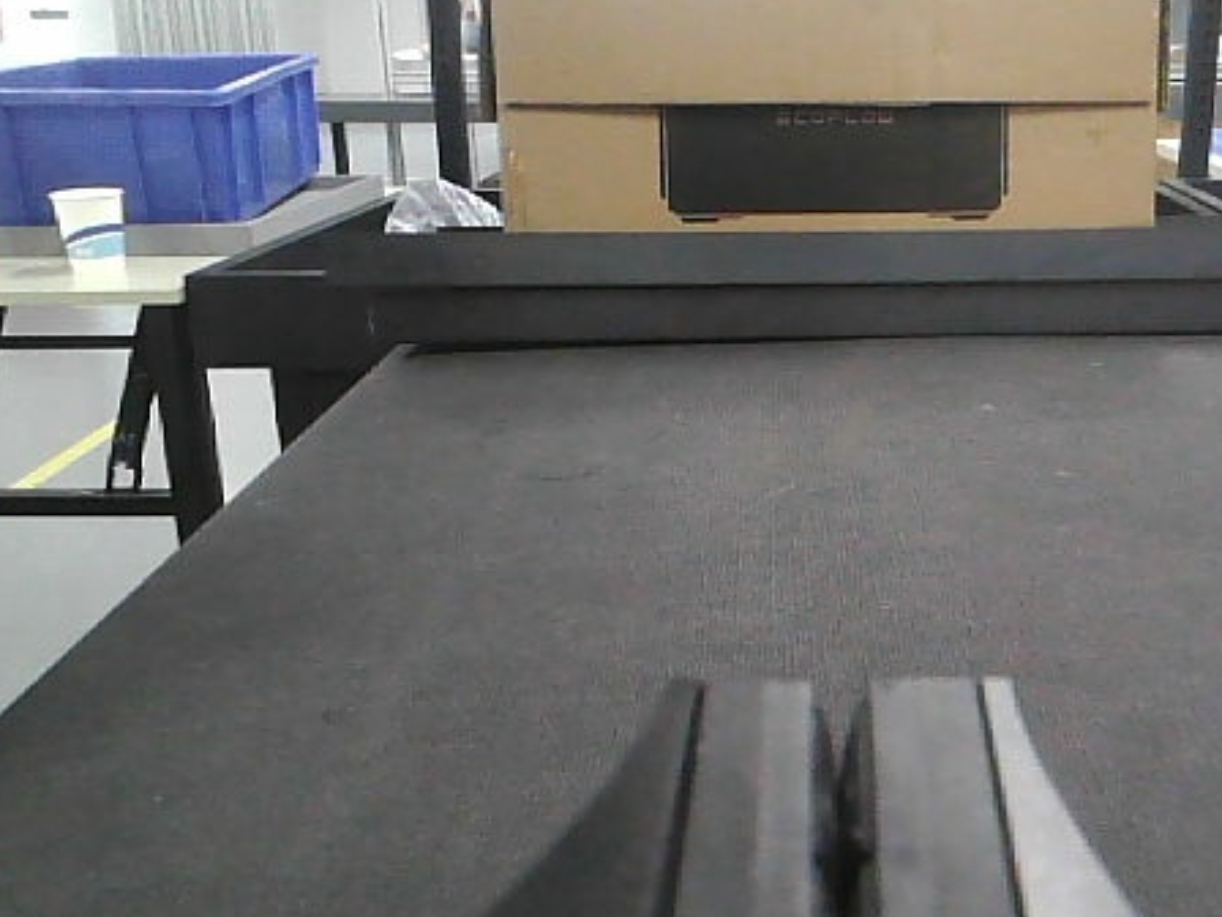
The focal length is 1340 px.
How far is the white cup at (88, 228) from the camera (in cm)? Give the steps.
Real span ≈ 6.8 cm
Endpoints: (86, 188), (90, 261)
Span in the image = √((90 - 86)² + (261 - 188)²) = 73 px
Distance = focal length × real span / span in the image = 1340 × 6.8 / 73 = 124.8 cm
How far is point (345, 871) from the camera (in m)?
0.382
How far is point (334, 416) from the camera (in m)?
0.809
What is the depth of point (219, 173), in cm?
121.3
